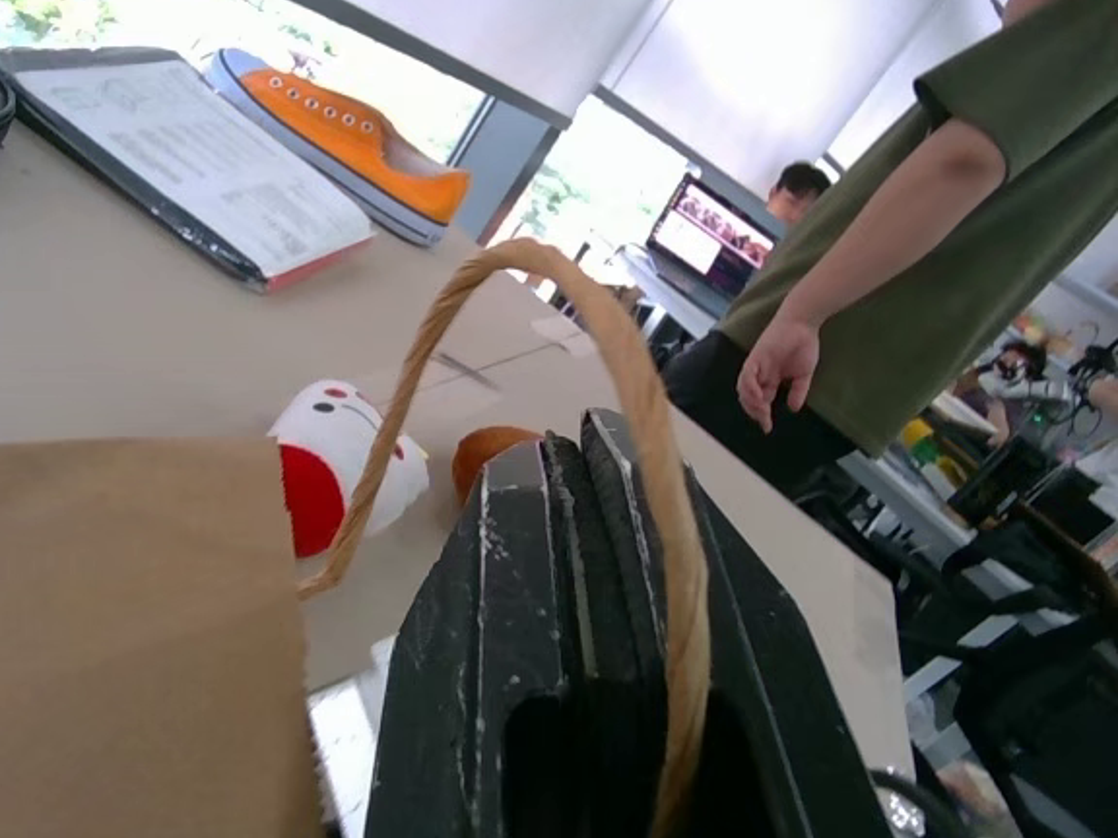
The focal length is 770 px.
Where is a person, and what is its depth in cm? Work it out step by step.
Pixel: (926, 231)
Opposite edges: (869, 150), (1035, 293)
Span in pixels = √((1035 - 869)² + (293 - 150)²) = 219 px
True span ≈ 26.0 cm
Distance = focal length × true span / span in pixels = 770 × 26.0 / 219 = 91.4 cm
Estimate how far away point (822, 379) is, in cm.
94.6
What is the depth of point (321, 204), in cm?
56.3
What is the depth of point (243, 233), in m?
0.475
